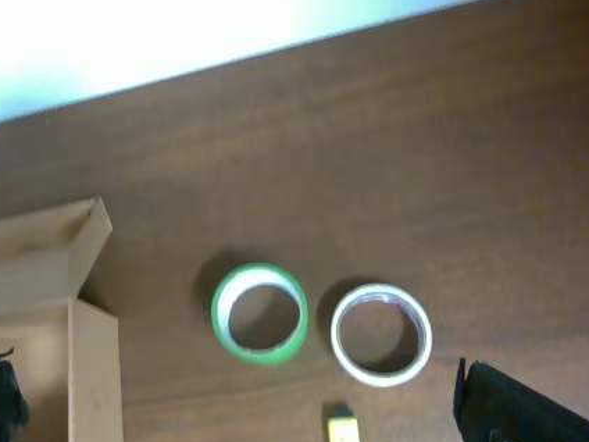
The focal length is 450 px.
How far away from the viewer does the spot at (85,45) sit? 51.6 centimetres
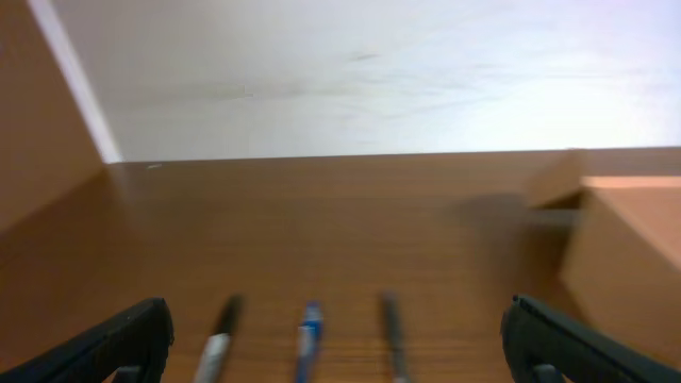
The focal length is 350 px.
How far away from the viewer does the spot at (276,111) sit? 61.3 centimetres
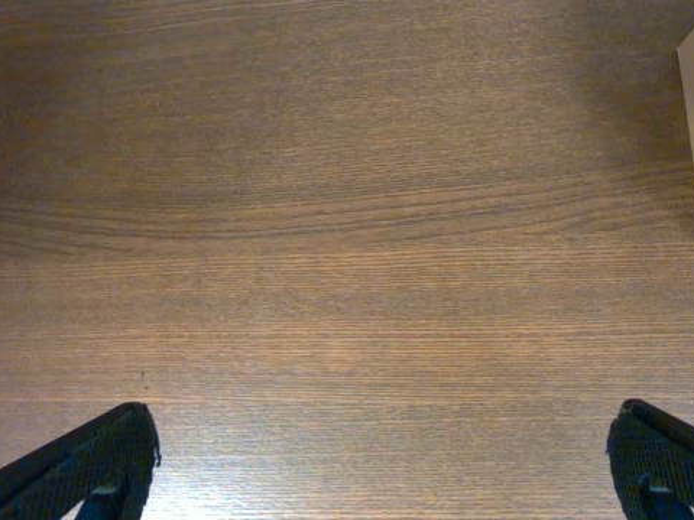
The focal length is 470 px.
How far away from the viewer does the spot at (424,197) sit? 29.8 centimetres
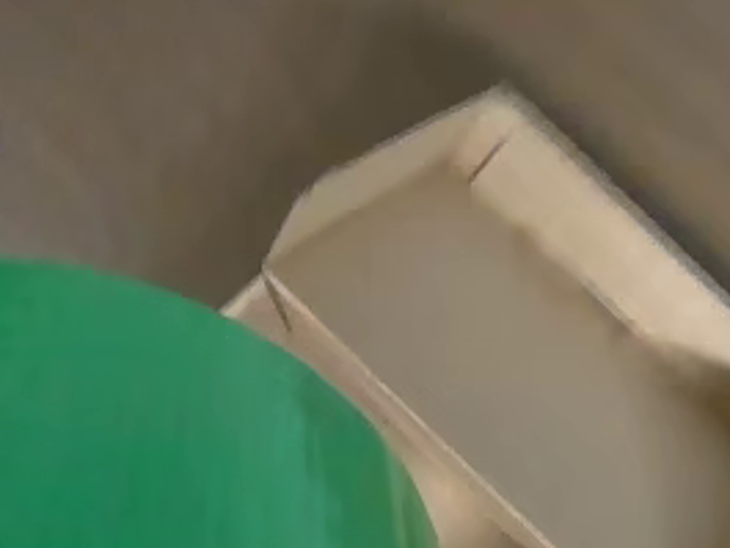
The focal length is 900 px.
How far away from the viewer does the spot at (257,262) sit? 41.8 centimetres
